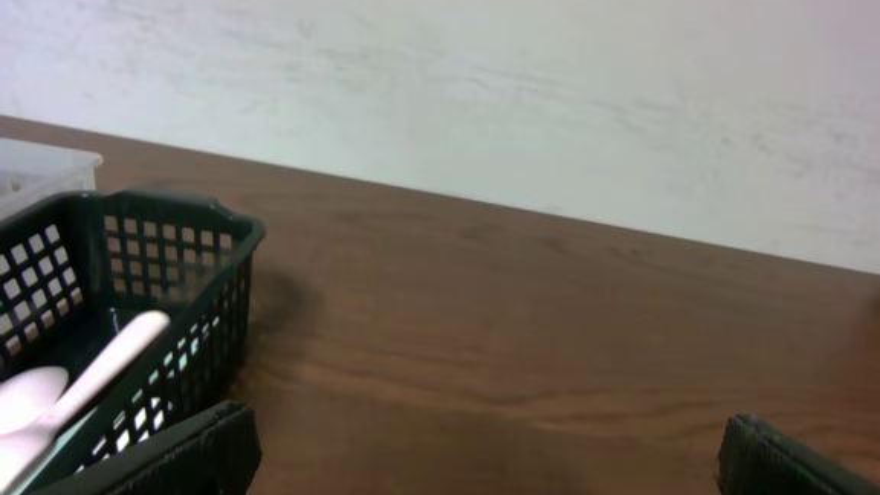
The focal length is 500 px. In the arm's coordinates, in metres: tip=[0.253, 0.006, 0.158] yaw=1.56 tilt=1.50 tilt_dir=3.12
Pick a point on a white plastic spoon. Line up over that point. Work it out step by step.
White plastic spoon: at (110, 362)
Where the gripper would land: below the picture
Error right in the picture ≈ -0.204 m
Error up in the picture ≈ 0.157 m
Picture right, in the arm's axes = (cos(yaw), sin(yaw)) = (cos(1.56), sin(1.56)) = (0.011, 1.000)
Picture up, in the arm's axes = (-sin(yaw), cos(yaw)) = (-1.000, 0.011)
Move = error right * picture right + error up * picture up = -0.204 * (0.011, 1.000) + 0.157 * (-1.000, 0.011) = (-0.159, -0.202) m
Goal = tip + move = (0.253, 0.006) + (-0.159, -0.202) = (0.094, -0.196) m
Length of the move = sqrt((-0.159)^2 + (-0.202)^2) = 0.257 m
Lined up already (within 0.02 m)? 0.257 >= 0.02, so no
